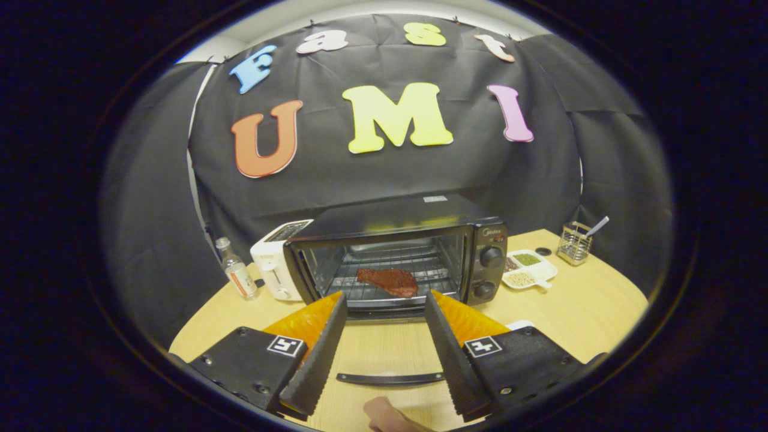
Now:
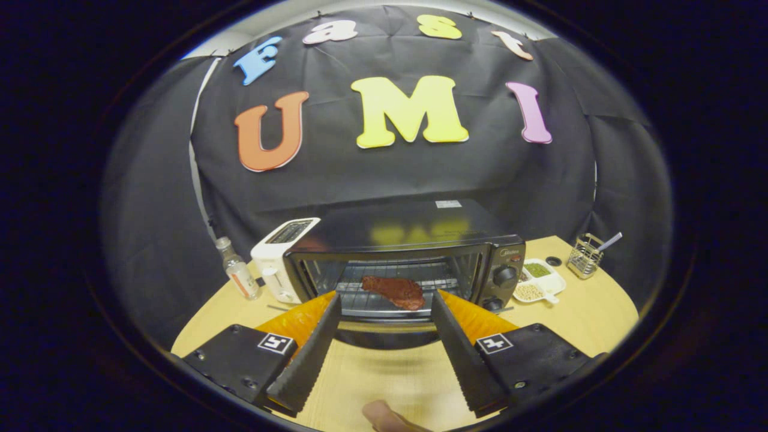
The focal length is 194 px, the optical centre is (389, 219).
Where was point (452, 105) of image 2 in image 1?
[437, 110]
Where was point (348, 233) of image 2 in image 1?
[343, 224]
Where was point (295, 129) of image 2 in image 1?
[290, 136]
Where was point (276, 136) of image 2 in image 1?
[272, 143]
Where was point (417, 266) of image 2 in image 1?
[410, 261]
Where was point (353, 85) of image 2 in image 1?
[344, 94]
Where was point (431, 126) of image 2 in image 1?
[417, 130]
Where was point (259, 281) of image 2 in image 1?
[257, 282]
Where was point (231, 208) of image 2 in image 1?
[229, 213]
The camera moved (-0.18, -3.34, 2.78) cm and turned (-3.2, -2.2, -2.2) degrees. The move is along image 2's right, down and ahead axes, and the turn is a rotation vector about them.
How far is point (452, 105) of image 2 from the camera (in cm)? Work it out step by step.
Match in image 1: (437, 110)
Lens distortion: too large to triangulate
Depth ≈ 48.5 cm
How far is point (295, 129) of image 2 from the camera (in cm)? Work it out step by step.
Match in image 1: (290, 136)
Lens distortion: too large to triangulate
Depth ≈ 49.2 cm
